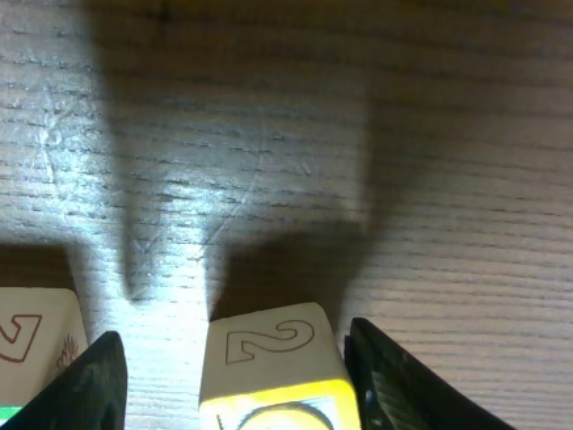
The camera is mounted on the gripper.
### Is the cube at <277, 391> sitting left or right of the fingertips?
right

